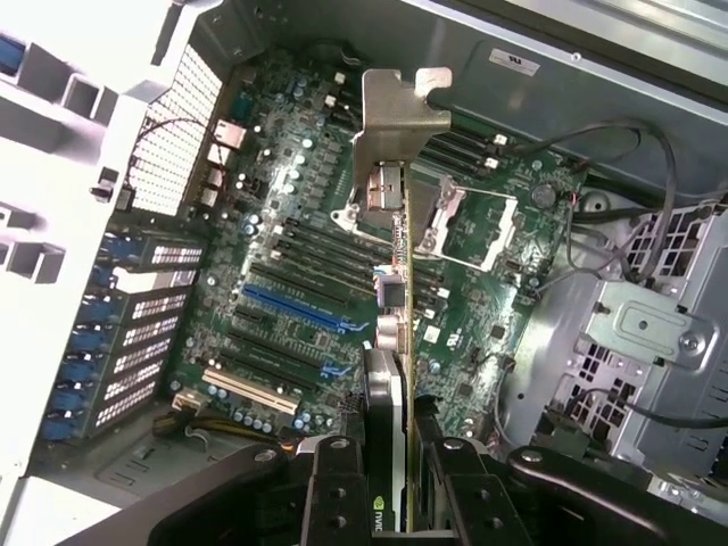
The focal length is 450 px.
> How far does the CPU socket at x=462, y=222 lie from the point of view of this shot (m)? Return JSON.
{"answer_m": 0.388}
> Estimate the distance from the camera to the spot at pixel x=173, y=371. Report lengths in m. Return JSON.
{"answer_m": 0.400}
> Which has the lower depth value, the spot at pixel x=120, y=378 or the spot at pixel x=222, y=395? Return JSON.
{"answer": "spot at pixel x=120, y=378"}
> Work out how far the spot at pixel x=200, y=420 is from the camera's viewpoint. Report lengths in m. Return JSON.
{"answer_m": 0.373}
